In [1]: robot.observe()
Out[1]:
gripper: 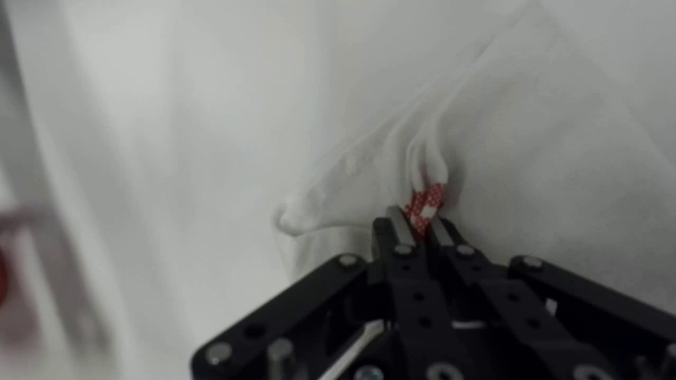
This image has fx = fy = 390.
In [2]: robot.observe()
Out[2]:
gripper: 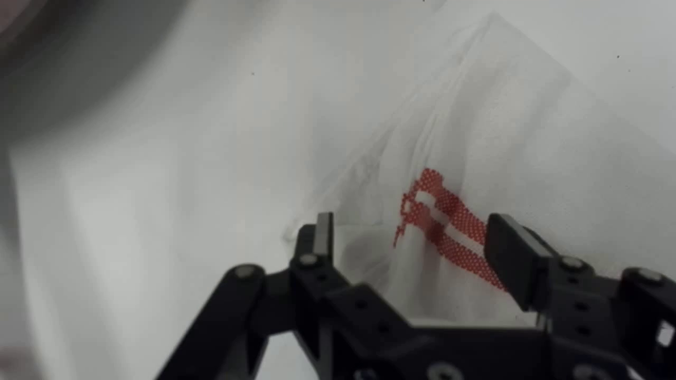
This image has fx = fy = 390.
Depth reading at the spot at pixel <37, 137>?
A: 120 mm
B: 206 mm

B

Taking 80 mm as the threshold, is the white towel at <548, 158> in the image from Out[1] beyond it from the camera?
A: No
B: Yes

B

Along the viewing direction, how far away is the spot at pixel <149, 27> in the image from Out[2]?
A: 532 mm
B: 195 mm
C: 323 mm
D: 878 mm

B

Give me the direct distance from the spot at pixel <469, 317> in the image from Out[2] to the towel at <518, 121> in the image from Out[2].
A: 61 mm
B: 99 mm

B

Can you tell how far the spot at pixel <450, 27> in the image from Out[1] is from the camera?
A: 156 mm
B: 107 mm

A

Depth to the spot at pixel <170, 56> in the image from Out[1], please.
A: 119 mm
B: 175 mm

B

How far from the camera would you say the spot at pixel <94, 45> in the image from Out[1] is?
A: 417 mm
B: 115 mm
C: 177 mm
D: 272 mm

C

